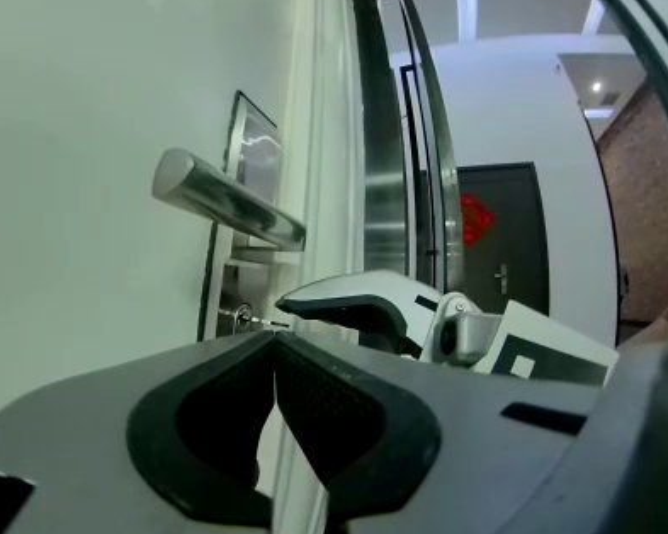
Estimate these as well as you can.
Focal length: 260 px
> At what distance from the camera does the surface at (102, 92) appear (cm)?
The surface at (102, 92) lies at roughly 8 centimeters from the camera.
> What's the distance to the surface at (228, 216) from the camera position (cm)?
Seen from the camera, the surface at (228, 216) lies at a depth of 11 centimeters.
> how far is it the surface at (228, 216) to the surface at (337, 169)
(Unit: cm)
A straight line from the surface at (228, 216) to the surface at (337, 169) would be 23 centimeters long.
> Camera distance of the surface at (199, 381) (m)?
From the lens, the surface at (199, 381) is about 0.07 meters away.
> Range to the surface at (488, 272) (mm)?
The surface at (488, 272) lies at roughly 2576 millimeters from the camera.
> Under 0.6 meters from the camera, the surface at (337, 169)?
yes
